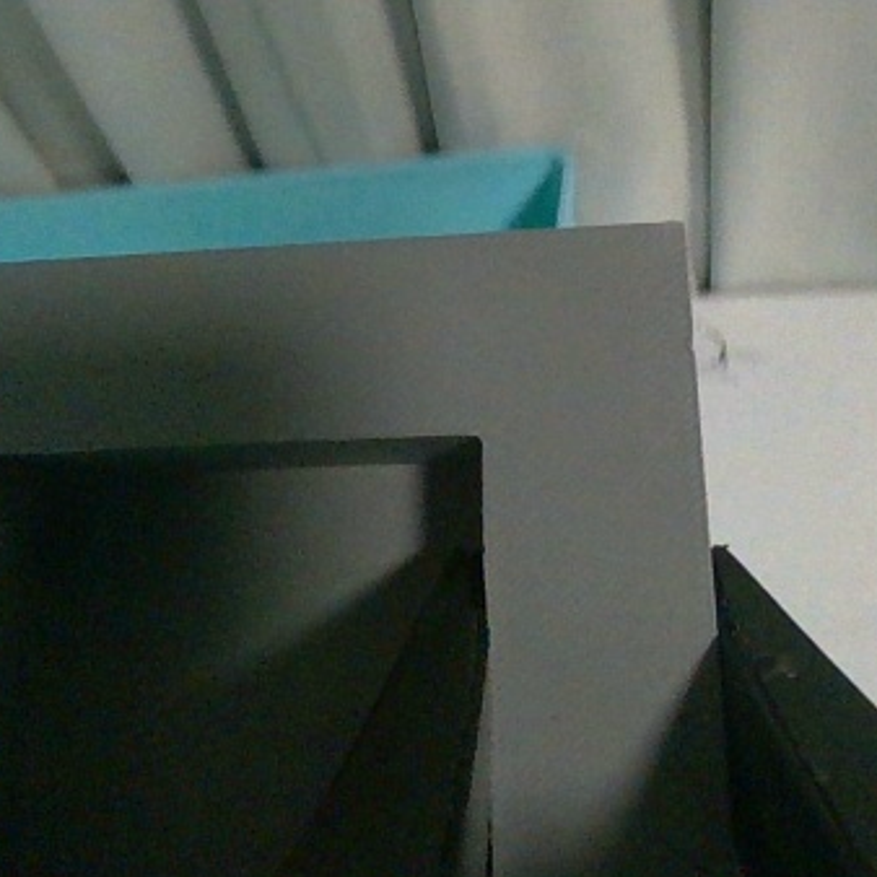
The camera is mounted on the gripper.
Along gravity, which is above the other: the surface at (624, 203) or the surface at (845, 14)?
surface at (845, 14)
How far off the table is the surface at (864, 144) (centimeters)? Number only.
7.9
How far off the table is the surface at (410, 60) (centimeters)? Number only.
13.2
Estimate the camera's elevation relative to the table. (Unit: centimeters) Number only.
36.7
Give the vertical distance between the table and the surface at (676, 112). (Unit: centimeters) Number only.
9.5
